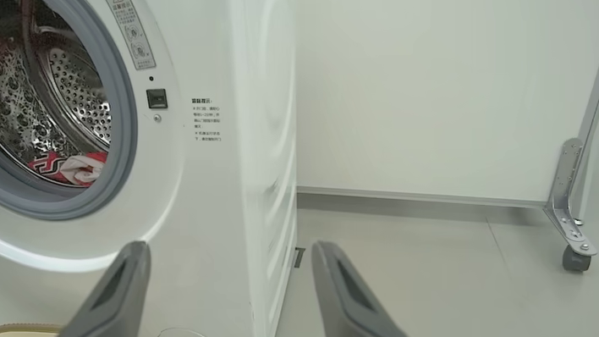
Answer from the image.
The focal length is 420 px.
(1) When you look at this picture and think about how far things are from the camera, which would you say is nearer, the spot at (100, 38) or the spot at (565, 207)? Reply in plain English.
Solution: The spot at (100, 38) is nearer.
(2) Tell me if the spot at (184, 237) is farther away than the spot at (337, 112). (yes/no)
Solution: no
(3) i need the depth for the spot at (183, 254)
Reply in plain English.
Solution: Roughly 49.2 cm from the viewpoint.
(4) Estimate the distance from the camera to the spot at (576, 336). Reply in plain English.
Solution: 74.9 cm or so.
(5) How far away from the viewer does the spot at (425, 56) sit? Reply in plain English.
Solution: Looks like 94.6 cm.
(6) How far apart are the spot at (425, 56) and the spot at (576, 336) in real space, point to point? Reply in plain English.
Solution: Just about 58.5 cm.
